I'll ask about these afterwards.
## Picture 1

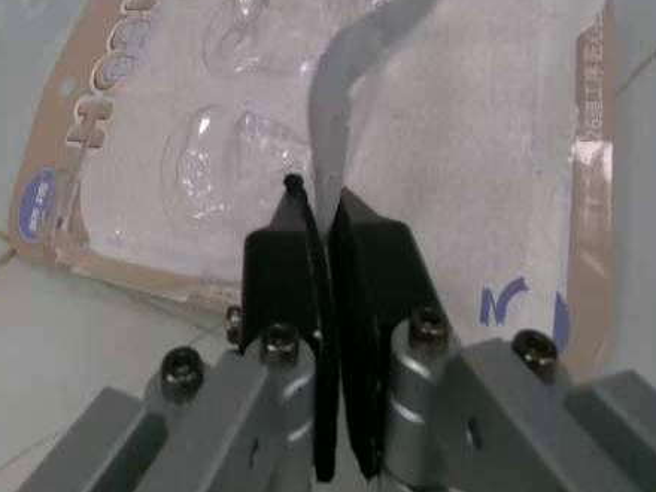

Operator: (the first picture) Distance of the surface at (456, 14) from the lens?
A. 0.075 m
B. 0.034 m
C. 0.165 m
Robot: C. 0.165 m
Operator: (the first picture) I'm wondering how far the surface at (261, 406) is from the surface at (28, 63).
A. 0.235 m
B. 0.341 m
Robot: A. 0.235 m
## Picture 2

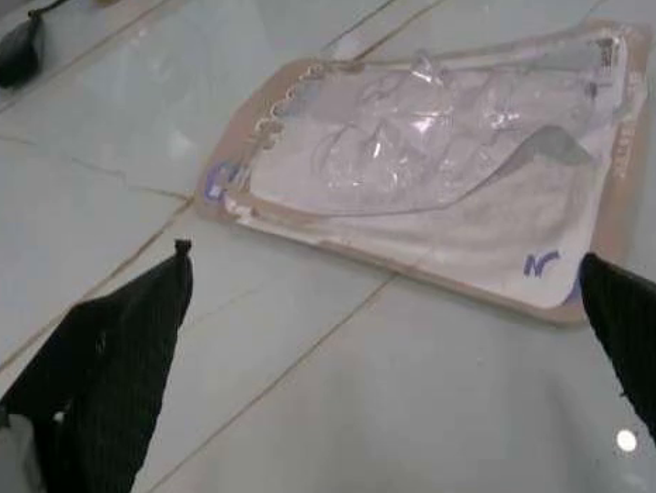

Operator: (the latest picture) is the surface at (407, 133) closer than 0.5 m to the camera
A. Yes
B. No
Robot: A. Yes
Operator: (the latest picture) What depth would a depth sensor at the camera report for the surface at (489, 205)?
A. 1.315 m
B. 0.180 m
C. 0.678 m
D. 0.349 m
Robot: B. 0.180 m
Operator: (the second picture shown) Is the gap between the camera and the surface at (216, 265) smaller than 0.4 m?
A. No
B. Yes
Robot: B. Yes
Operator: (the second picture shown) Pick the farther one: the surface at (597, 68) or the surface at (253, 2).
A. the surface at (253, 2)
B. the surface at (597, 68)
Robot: A. the surface at (253, 2)
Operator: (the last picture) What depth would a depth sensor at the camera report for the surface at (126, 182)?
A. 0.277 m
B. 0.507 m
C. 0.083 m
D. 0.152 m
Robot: A. 0.277 m
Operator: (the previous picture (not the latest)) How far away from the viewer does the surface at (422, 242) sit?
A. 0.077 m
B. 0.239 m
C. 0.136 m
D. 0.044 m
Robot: C. 0.136 m
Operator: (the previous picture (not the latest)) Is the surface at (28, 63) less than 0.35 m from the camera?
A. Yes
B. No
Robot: A. Yes
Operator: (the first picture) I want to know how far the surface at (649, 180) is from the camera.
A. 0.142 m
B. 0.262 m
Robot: A. 0.142 m
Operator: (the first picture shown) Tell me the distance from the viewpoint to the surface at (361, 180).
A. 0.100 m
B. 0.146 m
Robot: B. 0.146 m
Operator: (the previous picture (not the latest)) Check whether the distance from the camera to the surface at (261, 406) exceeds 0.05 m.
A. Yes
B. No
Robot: A. Yes
